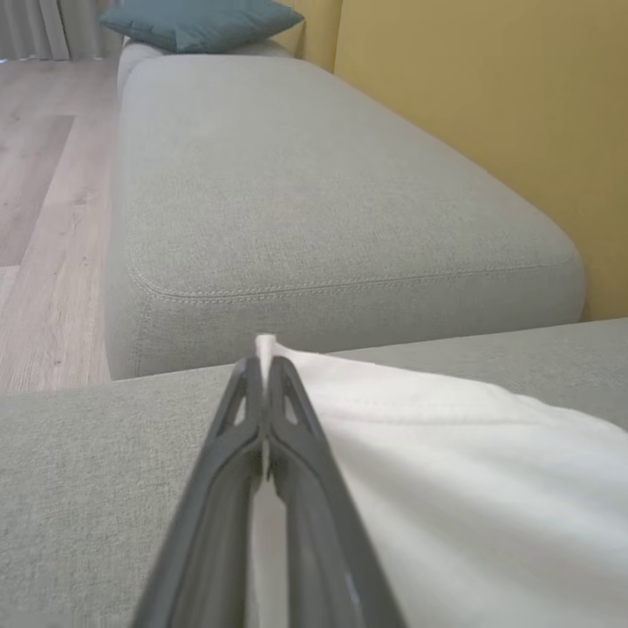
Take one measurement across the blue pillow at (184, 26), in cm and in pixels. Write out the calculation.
Actual span ~ 60.5 cm
Opposite edges: (105, 26), (291, 26)
Span in the image = 291 - 105 = 186 px
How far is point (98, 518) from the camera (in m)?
0.198
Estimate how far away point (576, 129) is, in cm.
54.4
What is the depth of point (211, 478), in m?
0.071
